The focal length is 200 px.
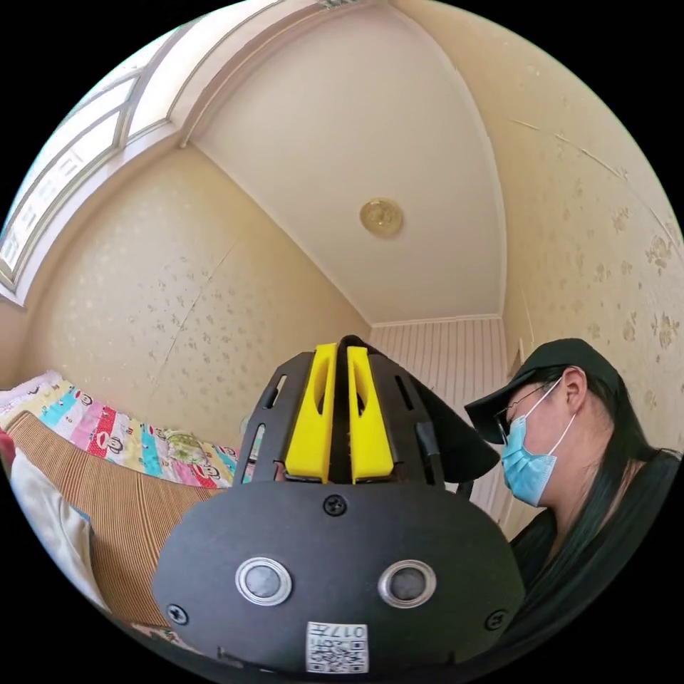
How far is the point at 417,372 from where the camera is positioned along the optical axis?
265.7 cm

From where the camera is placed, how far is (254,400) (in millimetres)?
1908

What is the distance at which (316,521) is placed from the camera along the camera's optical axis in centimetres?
4.2

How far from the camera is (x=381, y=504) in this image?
0.046 metres

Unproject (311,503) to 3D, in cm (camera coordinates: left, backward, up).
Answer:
(1.0, -4.6, -4.3)

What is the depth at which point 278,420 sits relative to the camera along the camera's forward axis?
0.074 meters

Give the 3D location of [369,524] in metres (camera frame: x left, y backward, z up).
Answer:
(-0.006, -0.042, -0.047)

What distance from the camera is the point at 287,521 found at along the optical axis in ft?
0.135

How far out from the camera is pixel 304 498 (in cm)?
4.7

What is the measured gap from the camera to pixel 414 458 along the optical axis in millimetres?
63

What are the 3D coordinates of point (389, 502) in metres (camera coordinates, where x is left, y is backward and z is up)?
(-0.012, -0.046, -0.044)

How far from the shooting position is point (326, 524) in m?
0.041
